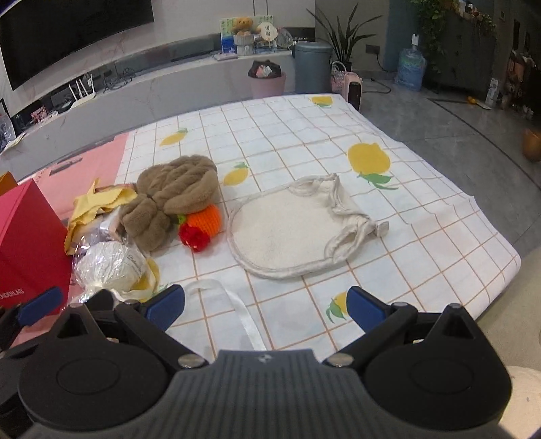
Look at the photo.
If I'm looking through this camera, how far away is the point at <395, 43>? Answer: 1.656 m.
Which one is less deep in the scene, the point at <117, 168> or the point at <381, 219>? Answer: The point at <381, 219>.
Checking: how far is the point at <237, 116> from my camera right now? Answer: 0.464 m.
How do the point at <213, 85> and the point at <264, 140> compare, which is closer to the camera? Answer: The point at <264, 140>.
